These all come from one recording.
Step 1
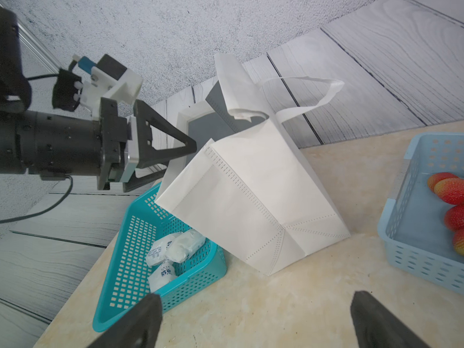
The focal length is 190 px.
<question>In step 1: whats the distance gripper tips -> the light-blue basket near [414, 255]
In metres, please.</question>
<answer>roughly 0.236 m</answer>
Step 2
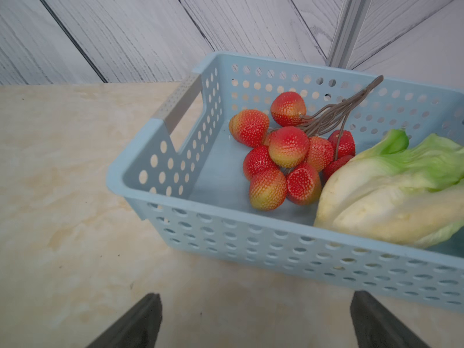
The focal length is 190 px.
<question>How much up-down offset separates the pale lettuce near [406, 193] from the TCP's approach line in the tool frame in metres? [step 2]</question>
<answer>Go 0.022 m up.</answer>
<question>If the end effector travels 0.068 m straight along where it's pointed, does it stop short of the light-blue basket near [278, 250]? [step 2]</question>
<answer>No</answer>
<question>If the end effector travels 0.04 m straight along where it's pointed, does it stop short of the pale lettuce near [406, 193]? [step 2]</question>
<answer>Yes</answer>
